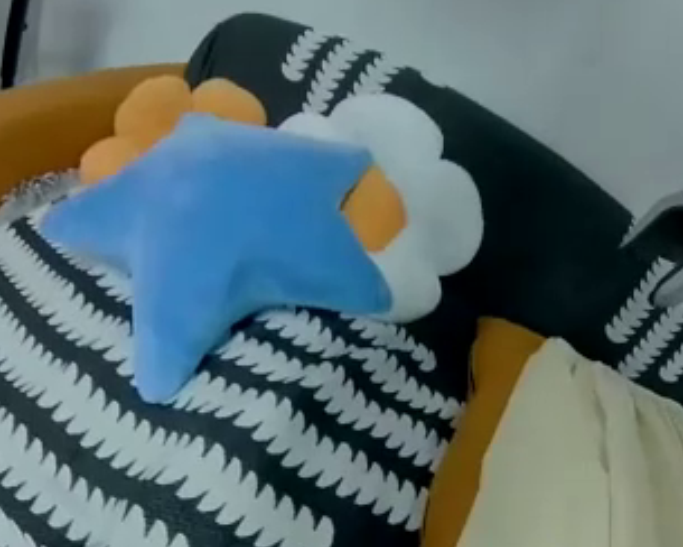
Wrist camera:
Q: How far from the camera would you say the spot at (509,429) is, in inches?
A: 8.9 inches.
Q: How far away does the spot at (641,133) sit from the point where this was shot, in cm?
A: 40.7 centimetres.
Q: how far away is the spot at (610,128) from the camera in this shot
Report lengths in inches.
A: 17.1 inches.
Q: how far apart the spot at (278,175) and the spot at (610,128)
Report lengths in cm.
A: 47.9 centimetres.
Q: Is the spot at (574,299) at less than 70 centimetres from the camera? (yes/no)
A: Yes.
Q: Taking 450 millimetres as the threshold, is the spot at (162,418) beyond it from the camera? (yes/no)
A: No.
